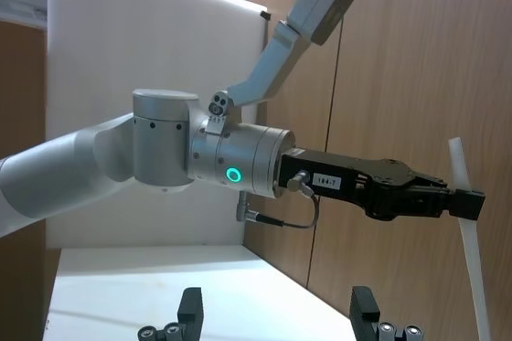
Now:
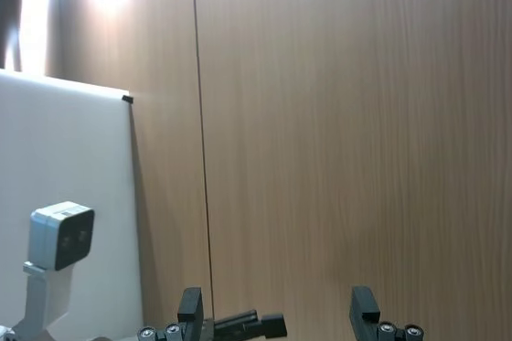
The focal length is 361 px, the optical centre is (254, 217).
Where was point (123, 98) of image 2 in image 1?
[262, 14]
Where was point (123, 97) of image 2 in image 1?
[262, 13]
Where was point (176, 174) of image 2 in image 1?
[302, 92]
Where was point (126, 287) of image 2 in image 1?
[234, 199]
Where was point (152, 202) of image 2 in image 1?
[272, 120]
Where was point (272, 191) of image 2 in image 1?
[406, 110]
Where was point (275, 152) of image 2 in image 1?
[419, 67]
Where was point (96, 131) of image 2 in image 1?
[232, 44]
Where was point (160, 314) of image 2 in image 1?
[260, 229]
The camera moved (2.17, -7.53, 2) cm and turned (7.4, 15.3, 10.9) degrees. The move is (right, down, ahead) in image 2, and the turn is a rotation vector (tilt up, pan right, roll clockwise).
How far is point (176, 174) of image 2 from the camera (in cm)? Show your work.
In image 1: (302, 92)
Lens distortion: small
With the camera's turn undone = (302, 92) rotated by (-7.4, -15.3, -10.9) degrees = (186, 144)
Shift in y = 144 − 174 = -30 px
Pixels from centre = 144 − 217 = -73 px
Depth = (focal length × move down − pixels from centre × move ahead) ÷ shift = (361 × (-7.53) − (-73) × 2) ÷ (-30) = (-2718.33 − (-146)) ÷ (-30) = -2572.33 ÷ (-30) = 85.7 cm
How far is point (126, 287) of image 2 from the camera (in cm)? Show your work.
In image 1: (234, 199)
Lens distortion: small
With the camera's turn undone = (234, 199) rotated by (-7.4, -15.3, -10.9) degrees = (135, 260)
Shift in y = 260 − 287 = -27 px
Pixels from centre = 260 − 217 = 43 px
Depth = (focal length × move down − pixels from centre × move ahead) ÷ shift = (361 × (-7.53) − 43 × 2) ÷ (-27) = (-2718.33 − 86) ÷ (-27) = -2804.33 ÷ (-27) = 103.9 cm
